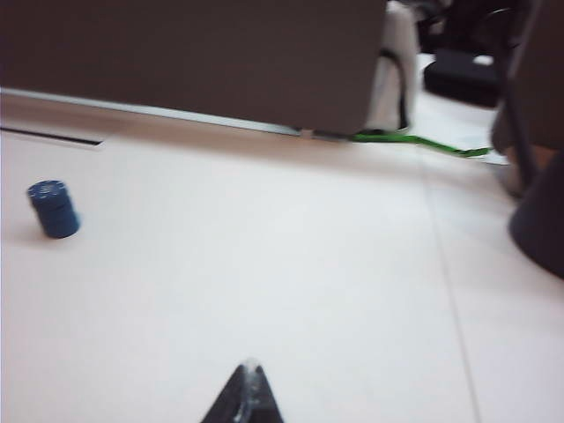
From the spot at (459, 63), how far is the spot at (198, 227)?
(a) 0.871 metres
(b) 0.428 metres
(a)
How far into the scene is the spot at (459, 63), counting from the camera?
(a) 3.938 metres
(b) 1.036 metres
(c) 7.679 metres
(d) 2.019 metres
(b)
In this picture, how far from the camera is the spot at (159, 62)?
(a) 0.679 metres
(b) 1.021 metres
(a)
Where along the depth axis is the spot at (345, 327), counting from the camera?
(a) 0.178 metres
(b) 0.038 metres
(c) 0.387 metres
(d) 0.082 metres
(c)
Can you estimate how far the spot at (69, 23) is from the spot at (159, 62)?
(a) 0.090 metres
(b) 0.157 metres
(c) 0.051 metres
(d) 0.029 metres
(b)
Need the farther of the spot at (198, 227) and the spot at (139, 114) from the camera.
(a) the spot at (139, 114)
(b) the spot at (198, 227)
(a)
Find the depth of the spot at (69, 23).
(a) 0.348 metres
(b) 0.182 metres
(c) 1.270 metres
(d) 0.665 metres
(d)
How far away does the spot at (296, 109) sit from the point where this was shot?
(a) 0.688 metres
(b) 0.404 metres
(a)
